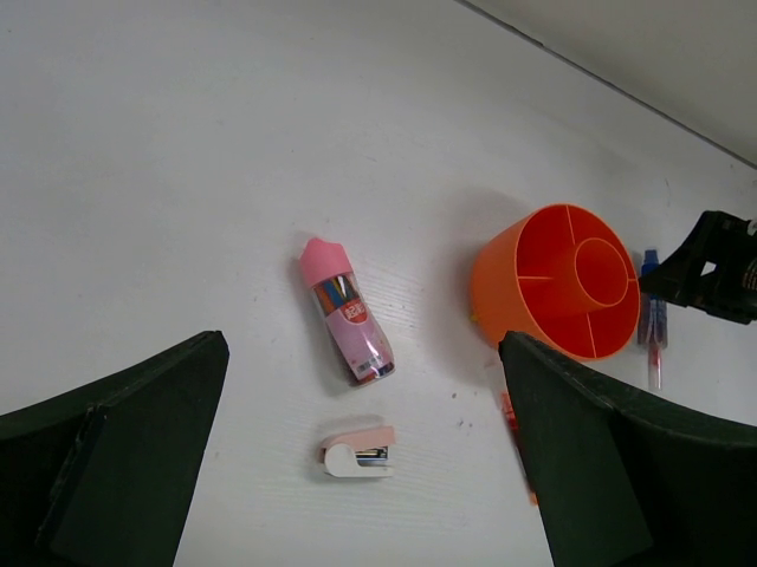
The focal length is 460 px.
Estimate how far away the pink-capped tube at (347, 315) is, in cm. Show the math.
Real size ≈ 13.0 cm
Edges: (313, 239), (376, 378)
Size in the image = √((376 − 313)² + (378 − 239)²) = 153 px
Depth = focal length × real size ÷ size in the image = 460 × 13.0 ÷ 153 = 39.1 cm
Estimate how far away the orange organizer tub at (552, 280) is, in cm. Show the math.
Real size ≈ 15.7 cm
Edges: (474, 265), (638, 292)
Size in the image = √((638 − 474)² + (292 − 265)²) = 166 px
Depth = focal length × real size ÷ size in the image = 460 × 15.7 ÷ 166 = 43.5 cm
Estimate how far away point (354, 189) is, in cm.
45.7
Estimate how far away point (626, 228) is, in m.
0.598
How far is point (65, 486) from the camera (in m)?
0.076
